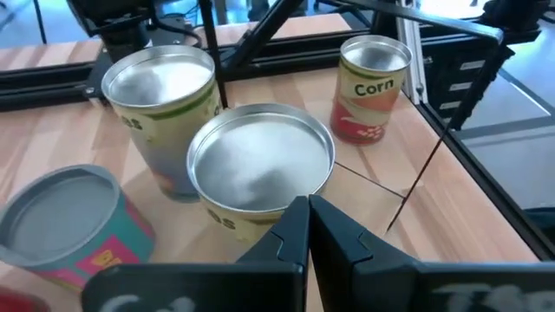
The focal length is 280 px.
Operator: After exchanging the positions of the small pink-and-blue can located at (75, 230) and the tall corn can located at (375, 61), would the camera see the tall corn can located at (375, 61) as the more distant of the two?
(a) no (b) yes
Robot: (a)
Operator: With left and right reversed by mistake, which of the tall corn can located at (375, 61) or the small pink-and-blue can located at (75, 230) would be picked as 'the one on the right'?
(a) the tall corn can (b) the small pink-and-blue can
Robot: (b)
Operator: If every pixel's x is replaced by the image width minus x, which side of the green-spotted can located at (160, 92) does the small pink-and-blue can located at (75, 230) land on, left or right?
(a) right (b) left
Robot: (a)
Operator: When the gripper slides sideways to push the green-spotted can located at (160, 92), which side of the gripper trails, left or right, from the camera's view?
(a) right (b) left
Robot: (a)
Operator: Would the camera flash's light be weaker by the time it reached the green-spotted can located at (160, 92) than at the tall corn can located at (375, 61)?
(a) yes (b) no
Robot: (b)
